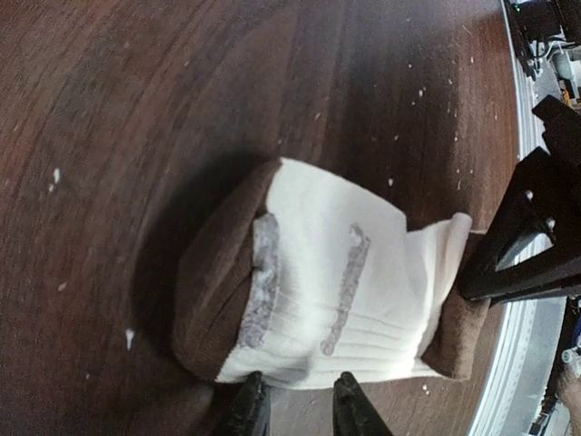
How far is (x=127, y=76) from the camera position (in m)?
0.071

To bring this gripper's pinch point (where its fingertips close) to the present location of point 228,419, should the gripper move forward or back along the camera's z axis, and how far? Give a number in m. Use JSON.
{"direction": "back", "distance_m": 0.029}

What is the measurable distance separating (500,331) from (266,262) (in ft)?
0.844

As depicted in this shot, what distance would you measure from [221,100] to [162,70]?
21mm

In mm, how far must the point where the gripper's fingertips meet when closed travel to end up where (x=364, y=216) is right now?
63

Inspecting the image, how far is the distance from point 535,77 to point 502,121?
0.213 meters

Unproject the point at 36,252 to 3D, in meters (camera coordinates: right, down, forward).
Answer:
(-0.068, 0.007, 0.059)

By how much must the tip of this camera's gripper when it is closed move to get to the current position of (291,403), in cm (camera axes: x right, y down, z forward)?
(-0.4, 1.4, 0.9)

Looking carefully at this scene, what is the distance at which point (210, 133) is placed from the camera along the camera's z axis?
0.086m

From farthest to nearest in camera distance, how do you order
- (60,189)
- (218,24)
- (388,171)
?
(388,171) > (218,24) > (60,189)

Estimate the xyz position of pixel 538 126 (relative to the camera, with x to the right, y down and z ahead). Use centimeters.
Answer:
(33.4, -13.9, 31.9)

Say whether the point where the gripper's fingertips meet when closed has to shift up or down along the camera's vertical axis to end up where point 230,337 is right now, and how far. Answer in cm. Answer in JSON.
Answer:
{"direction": "up", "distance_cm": 2.3}

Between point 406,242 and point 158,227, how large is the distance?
0.098 metres

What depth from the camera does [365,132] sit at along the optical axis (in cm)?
12.2

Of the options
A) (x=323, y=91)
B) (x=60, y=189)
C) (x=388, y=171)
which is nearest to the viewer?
(x=60, y=189)

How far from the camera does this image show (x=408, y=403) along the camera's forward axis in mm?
146

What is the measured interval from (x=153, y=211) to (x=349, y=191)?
64mm

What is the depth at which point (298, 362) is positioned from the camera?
91 mm

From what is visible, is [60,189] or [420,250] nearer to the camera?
[60,189]

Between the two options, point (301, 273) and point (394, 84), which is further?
point (394, 84)

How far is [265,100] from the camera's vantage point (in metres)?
0.096

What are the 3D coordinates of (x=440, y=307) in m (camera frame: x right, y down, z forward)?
(0.074, 0.042, 0.145)

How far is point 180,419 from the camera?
79 millimetres

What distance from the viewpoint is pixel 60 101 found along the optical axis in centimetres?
6.1

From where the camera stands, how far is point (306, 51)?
0.105m

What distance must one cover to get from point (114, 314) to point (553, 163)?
185 mm

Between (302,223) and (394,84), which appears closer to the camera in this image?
(302,223)
